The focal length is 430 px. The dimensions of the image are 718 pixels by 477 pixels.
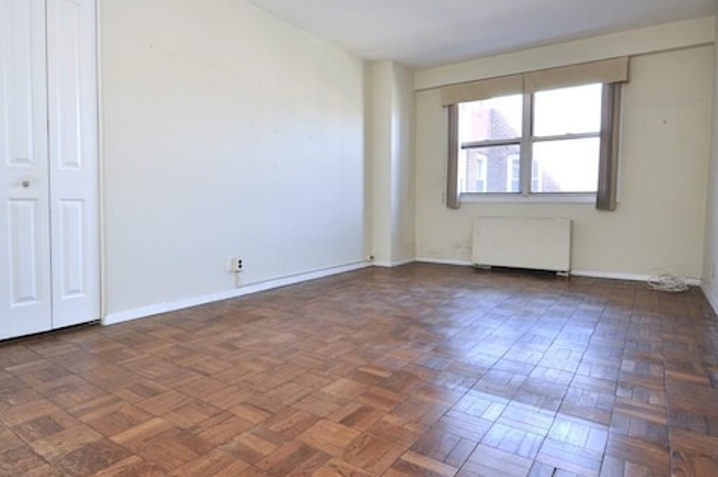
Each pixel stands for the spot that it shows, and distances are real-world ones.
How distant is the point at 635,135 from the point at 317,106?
3269mm

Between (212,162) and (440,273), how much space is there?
108 inches

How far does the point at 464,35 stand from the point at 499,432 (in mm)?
3992

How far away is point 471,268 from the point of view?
17.2ft

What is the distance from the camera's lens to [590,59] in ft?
14.5

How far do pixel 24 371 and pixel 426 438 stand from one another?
6.14ft

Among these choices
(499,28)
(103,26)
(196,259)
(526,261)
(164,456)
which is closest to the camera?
(164,456)

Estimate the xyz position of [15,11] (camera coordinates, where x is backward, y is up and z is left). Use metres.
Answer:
(-2.29, 1.26, 1.89)

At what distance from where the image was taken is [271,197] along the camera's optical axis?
156 inches

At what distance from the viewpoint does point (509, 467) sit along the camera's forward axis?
134 centimetres

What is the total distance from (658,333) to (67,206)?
3689 millimetres

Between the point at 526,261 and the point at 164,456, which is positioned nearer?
the point at 164,456

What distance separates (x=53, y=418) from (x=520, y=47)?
5.10 meters

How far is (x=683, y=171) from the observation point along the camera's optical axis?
4.12m

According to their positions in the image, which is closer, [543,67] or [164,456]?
[164,456]

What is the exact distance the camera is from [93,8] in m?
2.59

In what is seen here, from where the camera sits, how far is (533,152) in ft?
16.2

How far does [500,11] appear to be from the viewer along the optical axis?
12.3 ft

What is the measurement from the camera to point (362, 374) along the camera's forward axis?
6.67 ft

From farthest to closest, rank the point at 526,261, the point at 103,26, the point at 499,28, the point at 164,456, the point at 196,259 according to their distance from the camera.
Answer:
the point at 526,261 → the point at 499,28 → the point at 196,259 → the point at 103,26 → the point at 164,456

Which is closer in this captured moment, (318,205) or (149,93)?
(149,93)

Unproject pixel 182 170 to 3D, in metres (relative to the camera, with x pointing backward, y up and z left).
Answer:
(-3.17, 0.52, 1.32)

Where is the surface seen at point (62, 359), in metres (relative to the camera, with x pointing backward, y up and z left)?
(-2.19, -0.60, 1.49)
